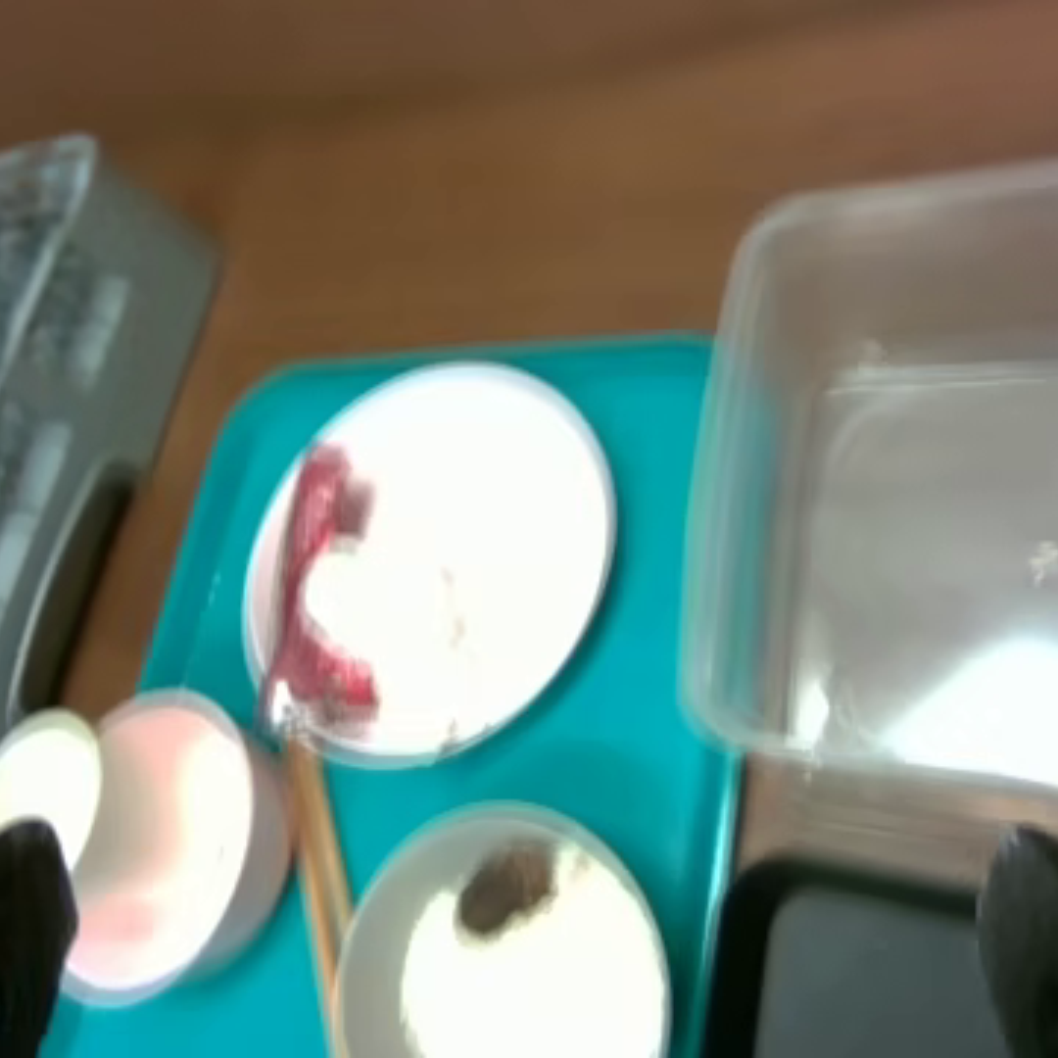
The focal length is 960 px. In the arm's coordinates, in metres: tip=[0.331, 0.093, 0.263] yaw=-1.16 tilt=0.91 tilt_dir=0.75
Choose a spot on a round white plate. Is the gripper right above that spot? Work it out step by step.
Round white plate: pixel (474, 451)
Where the gripper would land: (827, 922)
Gap right in the image: about -0.140 m
Gap up in the image: about 0.209 m
Image right, in the arm's axes = (cos(yaw), sin(yaw)) = (cos(-1.16), sin(-1.16)) = (0.399, -0.917)
Image up, in the arm's axes = (-sin(yaw), cos(yaw)) = (0.917, 0.399)
Move = gap right * image right + gap up * image up = -0.140 * (0.399, -0.917) + 0.209 * (0.917, 0.399) = (0.136, 0.212) m
Goal = tip + move = (0.331, 0.093) + (0.136, 0.212) = (0.467, 0.305) m
Distance to move = sqrt(0.136^2 + 0.212^2) = 0.252 m
Lined up (within 0.02 m)? 0.252 >= 0.02, so no
